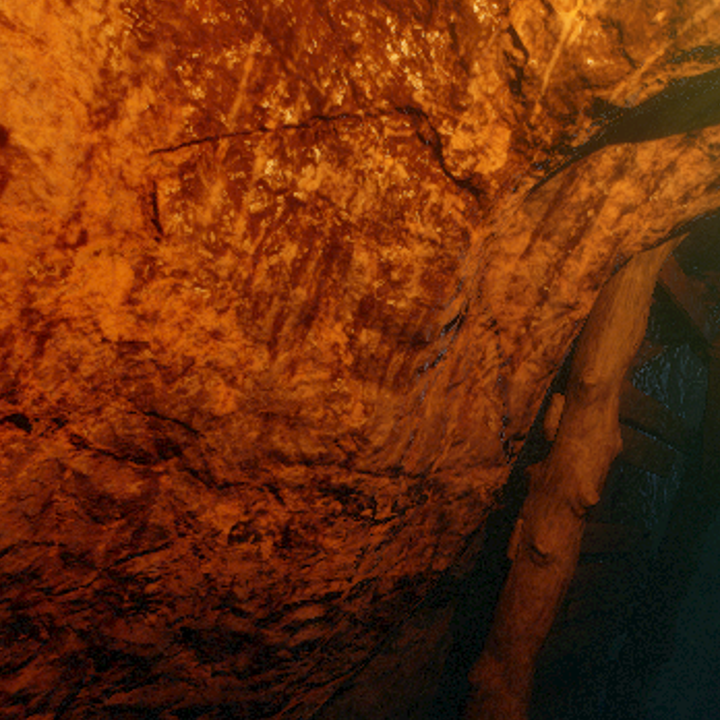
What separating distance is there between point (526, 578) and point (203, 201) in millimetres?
2355

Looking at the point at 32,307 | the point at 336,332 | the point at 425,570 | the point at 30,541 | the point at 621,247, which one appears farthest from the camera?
the point at 425,570

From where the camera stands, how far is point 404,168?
2.57 meters

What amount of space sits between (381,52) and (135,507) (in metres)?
1.80

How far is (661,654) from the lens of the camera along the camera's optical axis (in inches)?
227

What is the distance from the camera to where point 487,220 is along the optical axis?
2.72 m

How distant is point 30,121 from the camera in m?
1.86

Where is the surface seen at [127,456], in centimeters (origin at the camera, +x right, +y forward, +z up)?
(-77, 238, -34)

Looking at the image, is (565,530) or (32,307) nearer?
(32,307)

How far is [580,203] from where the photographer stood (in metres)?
3.17

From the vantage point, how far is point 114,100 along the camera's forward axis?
204 centimetres

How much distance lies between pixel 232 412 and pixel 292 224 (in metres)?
0.73

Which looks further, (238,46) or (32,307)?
(238,46)

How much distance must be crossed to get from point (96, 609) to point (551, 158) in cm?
239

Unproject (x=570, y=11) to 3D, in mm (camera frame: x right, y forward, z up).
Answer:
(701, 2247, 1125)

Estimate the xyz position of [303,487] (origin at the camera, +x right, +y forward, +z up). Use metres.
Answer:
(-0.23, 2.81, -0.55)

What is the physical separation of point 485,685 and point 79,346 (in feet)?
8.40

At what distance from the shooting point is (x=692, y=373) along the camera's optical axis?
281 inches

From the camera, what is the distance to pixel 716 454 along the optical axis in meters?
5.20

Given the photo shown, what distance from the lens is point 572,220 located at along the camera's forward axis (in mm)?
3208

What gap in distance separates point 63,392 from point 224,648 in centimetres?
145

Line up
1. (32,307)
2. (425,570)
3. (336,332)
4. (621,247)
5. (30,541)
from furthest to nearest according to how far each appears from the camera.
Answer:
1. (425,570)
2. (621,247)
3. (336,332)
4. (30,541)
5. (32,307)

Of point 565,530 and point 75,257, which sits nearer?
point 75,257
